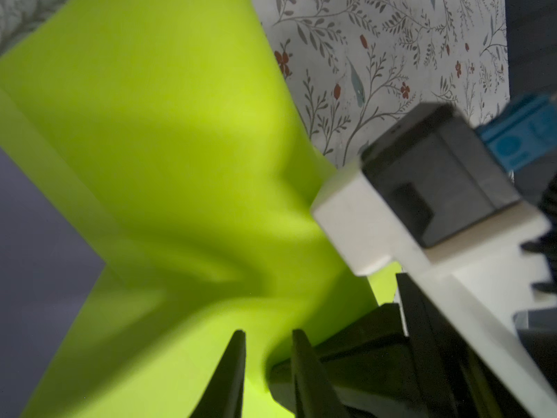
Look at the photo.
### Which one's further back, the spot at column 349, row 97 or the spot at column 507, row 193? Answer in JSON.
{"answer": "spot at column 349, row 97"}

### what depth is the spot at column 457, row 402 at
Use millimeters. Roughly is fine. Answer in JSON.
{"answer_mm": 87}

### Estimate the camera's range to the spot at column 308, row 325. Use millimeters. Roughly is fine. Answer in JSON.
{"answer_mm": 126}

### Checking: how far is the spot at column 192, row 187 from my camera right now, in millimeters? Roughly is fine. Answer in JSON.
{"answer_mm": 90}

### Depth to the spot at column 371, row 372, please. Use millimeters. Roughly is fine. Answer in JSON.
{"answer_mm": 102}

